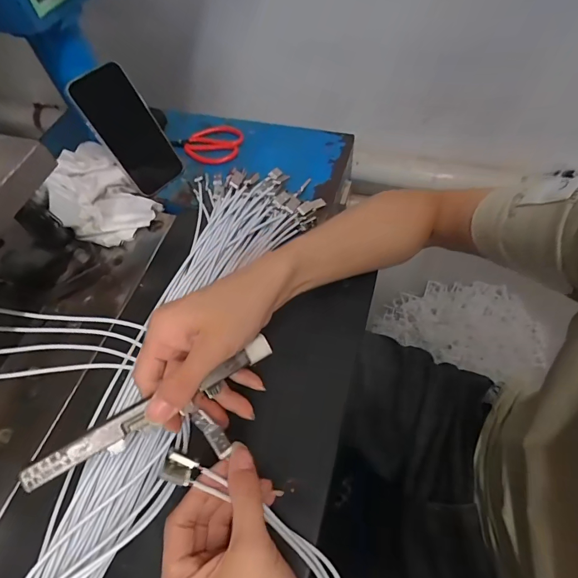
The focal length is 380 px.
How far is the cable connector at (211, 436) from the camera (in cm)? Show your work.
Endpoints: (196, 410), (228, 455)
Physical span ~ 4.2 cm
Span in the image = sqrt((228 - 196)**2 + (455 - 410)**2) = 55 px
Depth = focal length * physical span / span in the image = 380 * 4.2 / 55 = 29.0 cm
